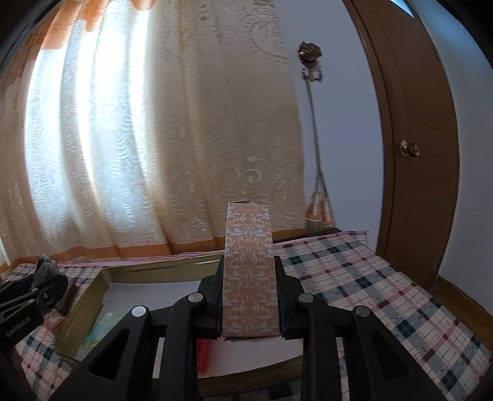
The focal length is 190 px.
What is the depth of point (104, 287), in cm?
24.0
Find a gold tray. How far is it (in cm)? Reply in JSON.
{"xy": [190, 269], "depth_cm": 28.9}
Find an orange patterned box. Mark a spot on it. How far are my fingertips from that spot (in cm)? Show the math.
Where the fingertips would meet: at (250, 264), depth: about 12.9 cm
Orange patterned box: at (250, 313), depth: about 7.4 cm
Forward = object depth - fingertip depth = 7.4 - 12.9 = -5.5 cm
Right of the fingertips: about 0.0 cm
Down from the fingertips: about 0.7 cm
Total distance = sqrt(forward^2 + right^2 + down^2) = sqrt((-5.5)^2 + 0.0^2 + 0.7^2) = 5.5 cm
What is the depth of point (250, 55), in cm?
26.8
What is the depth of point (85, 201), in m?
0.309
